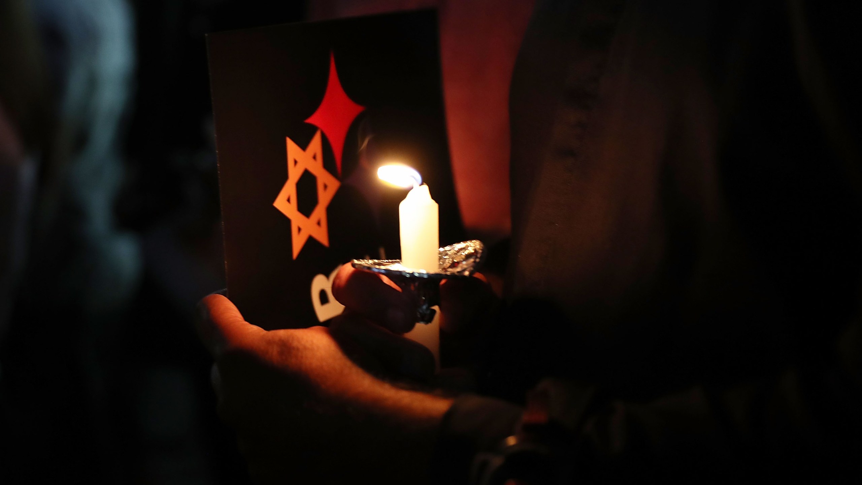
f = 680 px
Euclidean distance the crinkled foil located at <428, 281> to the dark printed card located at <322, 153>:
12.7cm
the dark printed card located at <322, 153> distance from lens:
44.0cm
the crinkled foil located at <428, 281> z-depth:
36.9cm
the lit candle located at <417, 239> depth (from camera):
37.1cm
